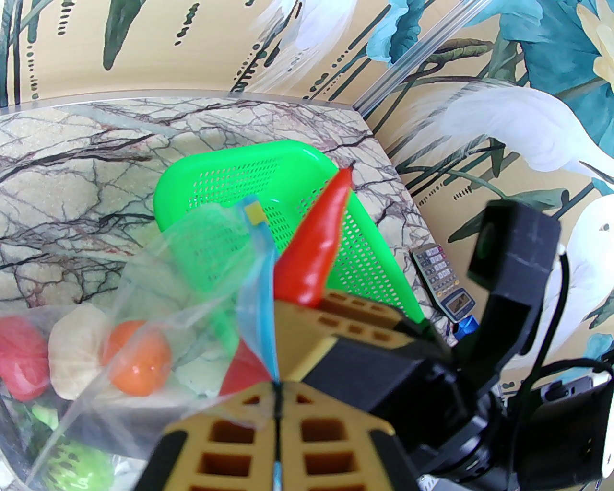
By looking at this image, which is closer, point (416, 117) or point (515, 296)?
point (515, 296)

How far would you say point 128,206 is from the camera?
1.170 ft

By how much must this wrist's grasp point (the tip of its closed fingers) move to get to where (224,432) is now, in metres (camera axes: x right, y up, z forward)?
(-0.009, -0.004, -0.022)

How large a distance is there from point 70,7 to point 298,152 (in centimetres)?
38.1

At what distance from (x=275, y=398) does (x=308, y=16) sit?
0.578 m

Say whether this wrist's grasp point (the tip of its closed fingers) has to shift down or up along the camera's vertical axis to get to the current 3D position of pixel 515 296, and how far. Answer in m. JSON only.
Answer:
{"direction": "up", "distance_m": 0.020}

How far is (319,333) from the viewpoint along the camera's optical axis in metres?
0.116

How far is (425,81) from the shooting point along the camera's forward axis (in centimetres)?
68.5

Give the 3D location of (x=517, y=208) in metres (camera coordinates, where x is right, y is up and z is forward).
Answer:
(0.098, 0.011, 0.103)

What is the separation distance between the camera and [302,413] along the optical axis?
0.230 feet

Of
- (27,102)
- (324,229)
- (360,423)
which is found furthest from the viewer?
(27,102)

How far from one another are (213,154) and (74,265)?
19.6cm

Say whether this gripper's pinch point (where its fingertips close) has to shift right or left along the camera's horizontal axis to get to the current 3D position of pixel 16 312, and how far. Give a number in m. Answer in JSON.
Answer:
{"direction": "left", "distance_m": 0.263}

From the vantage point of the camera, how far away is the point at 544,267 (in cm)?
9.9

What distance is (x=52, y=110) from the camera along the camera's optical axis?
0.341 m

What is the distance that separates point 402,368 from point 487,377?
0.155 ft

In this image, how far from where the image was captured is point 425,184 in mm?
763

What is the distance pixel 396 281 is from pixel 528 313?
30.9 centimetres

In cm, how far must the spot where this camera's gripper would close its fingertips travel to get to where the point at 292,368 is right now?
2.8

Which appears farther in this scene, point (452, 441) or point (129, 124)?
point (129, 124)

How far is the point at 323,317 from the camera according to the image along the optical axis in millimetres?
131

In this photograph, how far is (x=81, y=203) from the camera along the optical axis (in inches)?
12.72

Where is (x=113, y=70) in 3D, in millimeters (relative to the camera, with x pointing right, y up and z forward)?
(-255, 255, 390)

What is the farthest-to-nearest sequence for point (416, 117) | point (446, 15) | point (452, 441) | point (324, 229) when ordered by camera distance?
point (416, 117) → point (446, 15) → point (324, 229) → point (452, 441)

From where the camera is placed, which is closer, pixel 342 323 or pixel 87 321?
pixel 342 323

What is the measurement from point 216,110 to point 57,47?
0.300 metres

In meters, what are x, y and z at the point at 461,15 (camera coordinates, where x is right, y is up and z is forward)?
(0.446, 0.541, 0.524)
